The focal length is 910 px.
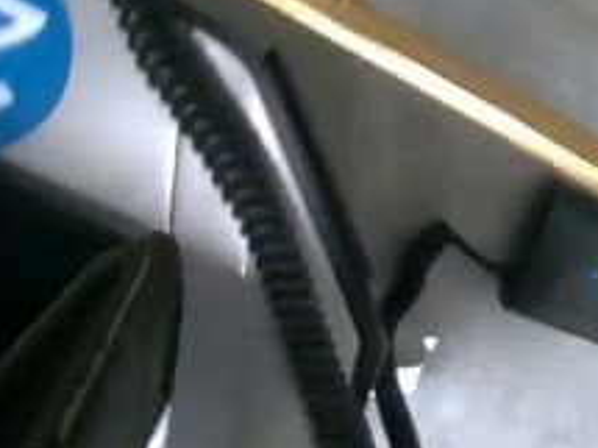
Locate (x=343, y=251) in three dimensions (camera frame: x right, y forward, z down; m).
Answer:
(0.024, 0.450, 0.014)

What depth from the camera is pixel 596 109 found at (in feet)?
1.95

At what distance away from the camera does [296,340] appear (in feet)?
1.40

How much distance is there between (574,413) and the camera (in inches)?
24.69

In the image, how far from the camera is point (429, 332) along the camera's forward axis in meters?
0.62

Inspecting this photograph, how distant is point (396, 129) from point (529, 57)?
3.97 inches

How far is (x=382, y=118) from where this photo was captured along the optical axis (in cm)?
60.1

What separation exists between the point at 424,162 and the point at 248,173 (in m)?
0.22

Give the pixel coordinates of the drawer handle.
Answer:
[493, 104]

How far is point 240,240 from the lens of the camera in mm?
433

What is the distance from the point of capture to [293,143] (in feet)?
1.45

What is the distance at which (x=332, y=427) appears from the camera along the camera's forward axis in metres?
0.45

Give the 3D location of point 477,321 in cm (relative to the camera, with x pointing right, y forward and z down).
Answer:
(12.4, 61.8, 6.7)
